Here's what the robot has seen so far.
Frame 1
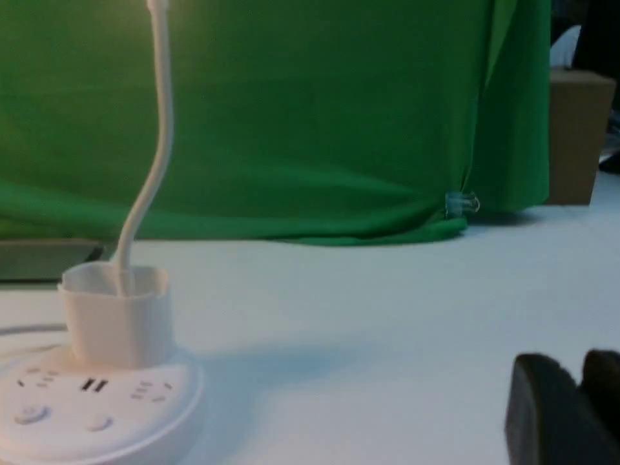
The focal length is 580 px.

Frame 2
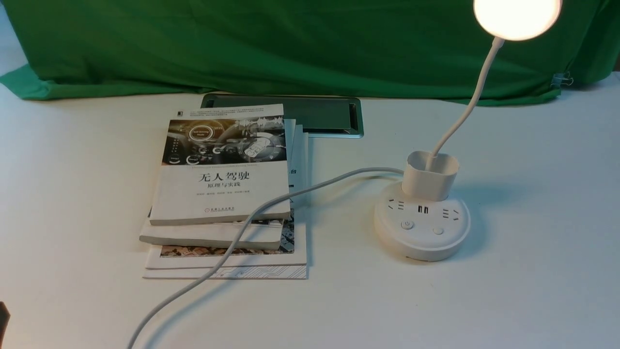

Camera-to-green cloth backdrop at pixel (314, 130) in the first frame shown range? Around 635 mm
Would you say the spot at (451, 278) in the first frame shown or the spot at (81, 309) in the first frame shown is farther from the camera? The spot at (451, 278) in the first frame shown
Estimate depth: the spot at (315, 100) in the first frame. Around 622 mm
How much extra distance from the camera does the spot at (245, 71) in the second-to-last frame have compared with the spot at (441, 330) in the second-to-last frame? Around 130 mm
